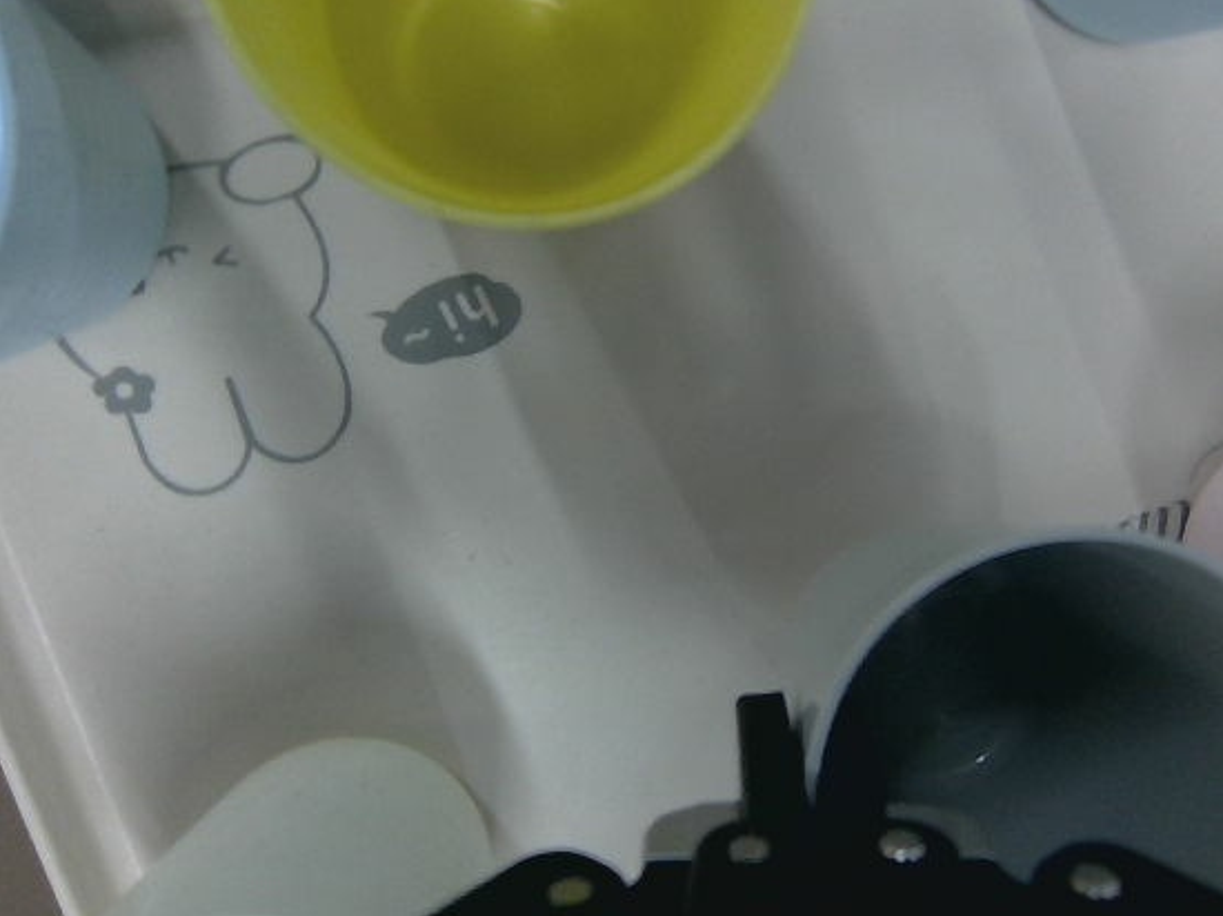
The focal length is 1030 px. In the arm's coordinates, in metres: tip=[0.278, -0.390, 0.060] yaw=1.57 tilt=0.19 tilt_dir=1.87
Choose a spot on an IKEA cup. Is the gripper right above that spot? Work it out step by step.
IKEA cup: pixel (523, 41)
Where the gripper would land: (720, 638)
Offset right in the picture ≈ -0.037 m
Offset up in the picture ≈ 0.126 m
Picture right, in the arm's axes = (cos(yaw), sin(yaw)) = (cos(1.57), sin(1.57)) = (0.001, 1.000)
Picture up, in the arm's axes = (-sin(yaw), cos(yaw)) = (-1.000, 0.001)
Move = offset right · picture right + offset up · picture up = -0.037 · (0.001, 1.000) + 0.126 · (-1.000, 0.001) = (-0.126, -0.037) m
Goal = tip + move = (0.278, -0.390) + (-0.126, -0.037) = (0.152, -0.427) m
Length of the move = √((-0.126)² + (-0.037)²) = 0.131 m
Lined up (within 0.02 m)? 0.131 ≥ 0.02, so no
